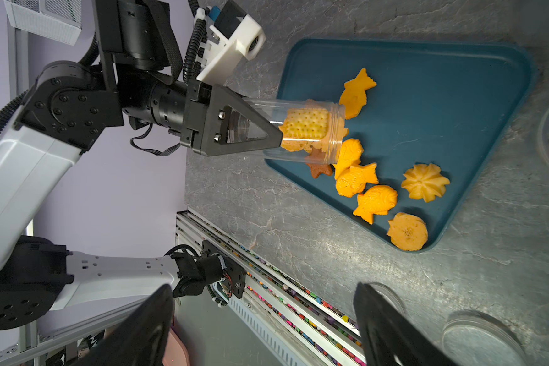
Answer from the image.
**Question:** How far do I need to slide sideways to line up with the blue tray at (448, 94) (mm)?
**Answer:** right: 206 mm

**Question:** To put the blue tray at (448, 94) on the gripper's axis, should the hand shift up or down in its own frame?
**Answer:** up

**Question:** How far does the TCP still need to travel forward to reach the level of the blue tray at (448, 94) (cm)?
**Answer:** approximately 19.0 cm

